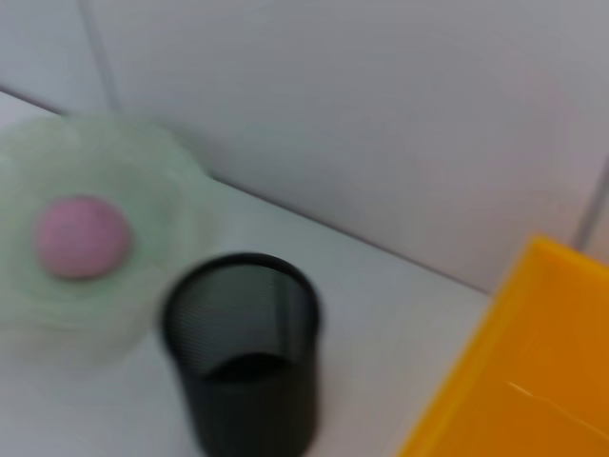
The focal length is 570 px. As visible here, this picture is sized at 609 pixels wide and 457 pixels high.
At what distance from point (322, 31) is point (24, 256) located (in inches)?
11.02

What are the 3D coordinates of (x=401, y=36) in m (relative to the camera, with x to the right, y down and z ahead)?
(0.053, -0.114, 0.341)

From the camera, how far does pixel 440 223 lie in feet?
1.37

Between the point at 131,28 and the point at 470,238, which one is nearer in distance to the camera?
the point at 470,238

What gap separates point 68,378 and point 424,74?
300 mm

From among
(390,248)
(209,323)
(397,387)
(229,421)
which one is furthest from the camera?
(390,248)

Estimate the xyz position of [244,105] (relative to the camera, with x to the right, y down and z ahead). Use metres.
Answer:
(-0.052, -0.098, 0.451)

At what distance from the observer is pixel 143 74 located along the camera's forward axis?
0.50 m

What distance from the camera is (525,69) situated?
31.3cm

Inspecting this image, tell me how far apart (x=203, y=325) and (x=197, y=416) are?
0.05 metres

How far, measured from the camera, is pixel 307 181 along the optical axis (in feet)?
1.53

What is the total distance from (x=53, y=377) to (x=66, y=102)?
1.042ft

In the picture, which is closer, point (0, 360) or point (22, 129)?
point (0, 360)

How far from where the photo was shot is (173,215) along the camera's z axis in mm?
460

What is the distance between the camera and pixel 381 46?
1.160 feet

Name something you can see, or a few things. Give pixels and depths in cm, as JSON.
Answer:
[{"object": "plate", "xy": [144, 171], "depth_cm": 49.7}, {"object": "pen holder", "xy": [243, 362], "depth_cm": 37.5}]

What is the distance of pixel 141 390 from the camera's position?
37.9 centimetres

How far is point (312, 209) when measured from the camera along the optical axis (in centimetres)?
48.6
